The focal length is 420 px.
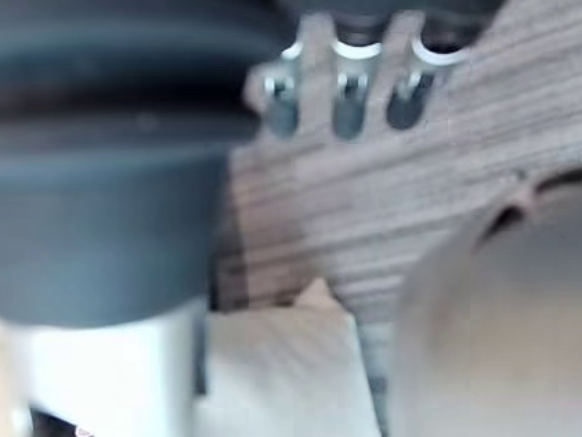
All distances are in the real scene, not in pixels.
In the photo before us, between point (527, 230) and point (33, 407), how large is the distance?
14.3 centimetres

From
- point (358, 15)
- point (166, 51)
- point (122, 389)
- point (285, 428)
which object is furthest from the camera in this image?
point (285, 428)

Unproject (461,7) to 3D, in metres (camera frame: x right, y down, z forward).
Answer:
(0.028, -0.034, 0.069)

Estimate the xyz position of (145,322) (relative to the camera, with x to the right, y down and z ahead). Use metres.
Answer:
(-0.038, 0.027, 0.106)

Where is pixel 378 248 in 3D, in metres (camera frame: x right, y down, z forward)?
(0.115, 0.040, 0.554)

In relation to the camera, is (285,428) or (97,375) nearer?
(97,375)

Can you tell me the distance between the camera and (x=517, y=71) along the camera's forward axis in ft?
1.689

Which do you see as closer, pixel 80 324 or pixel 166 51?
pixel 166 51

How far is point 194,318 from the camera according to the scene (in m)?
0.119

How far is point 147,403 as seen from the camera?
0.125 metres

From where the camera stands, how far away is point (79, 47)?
44 mm

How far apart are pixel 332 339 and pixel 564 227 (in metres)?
0.476

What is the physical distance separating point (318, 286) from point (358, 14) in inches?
20.89

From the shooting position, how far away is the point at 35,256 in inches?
3.46

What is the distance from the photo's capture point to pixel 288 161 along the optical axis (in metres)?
0.633

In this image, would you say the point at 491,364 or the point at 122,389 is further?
the point at 122,389

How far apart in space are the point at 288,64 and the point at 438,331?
7.3 cm

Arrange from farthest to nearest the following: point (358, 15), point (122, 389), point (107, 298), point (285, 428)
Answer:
1. point (285, 428)
2. point (122, 389)
3. point (107, 298)
4. point (358, 15)

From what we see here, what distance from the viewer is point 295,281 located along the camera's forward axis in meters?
0.599

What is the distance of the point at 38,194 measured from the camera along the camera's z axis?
79 millimetres

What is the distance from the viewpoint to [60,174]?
74 millimetres

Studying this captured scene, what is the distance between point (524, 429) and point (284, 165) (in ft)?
1.920
